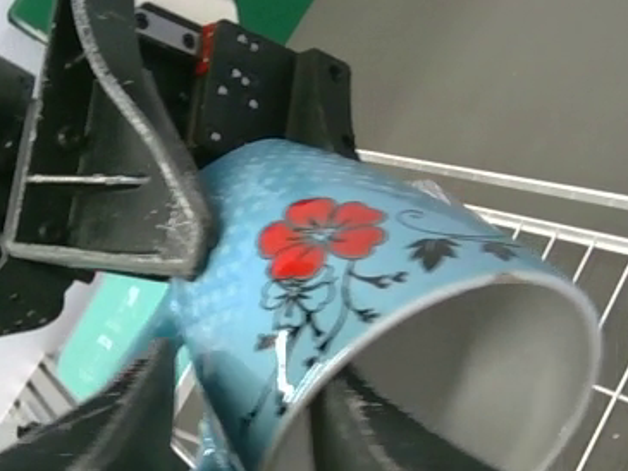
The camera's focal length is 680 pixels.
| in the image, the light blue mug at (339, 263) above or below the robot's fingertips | above |
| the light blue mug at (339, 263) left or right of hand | right |
